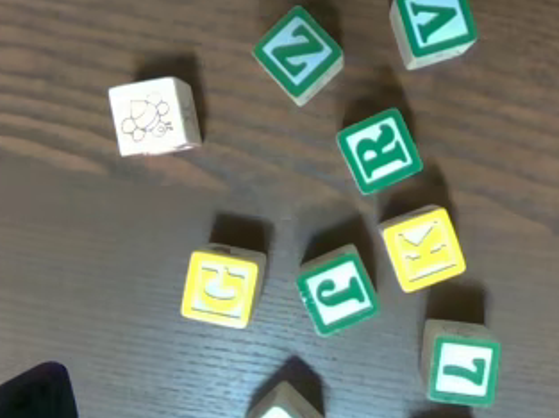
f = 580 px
In this image, is the yellow cube at pixel (418, 234) narrower than 0.073 meters? True or false?
true

At what distance from the camera does the yellow cube at pixel (418, 234) appear?
The camera is 0.256 meters from the yellow cube at pixel (418, 234).

I want to know how far the green-framed cube at pixel (299, 56) is from the yellow cube at pixel (418, 234).
Somewhere around 0.094 meters.

